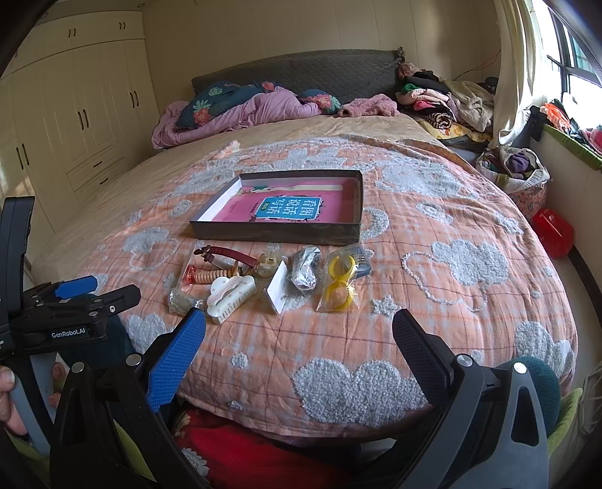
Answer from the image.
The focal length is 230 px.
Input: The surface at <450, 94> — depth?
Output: The range from the camera to the surface at <450, 94> is 1210 mm.
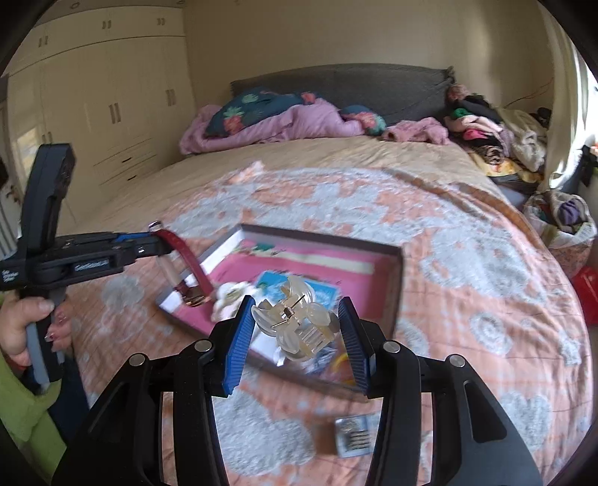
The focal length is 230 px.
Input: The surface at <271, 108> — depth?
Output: The range from the camera to the surface at <271, 108> is 1367 mm.
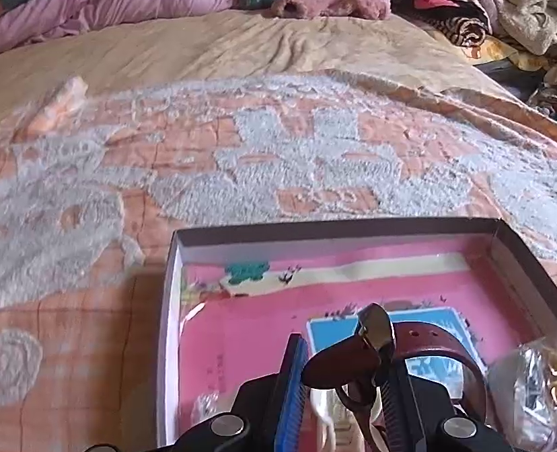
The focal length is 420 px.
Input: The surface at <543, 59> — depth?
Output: The range from the camera to the surface at <543, 59> is 1406 mm.
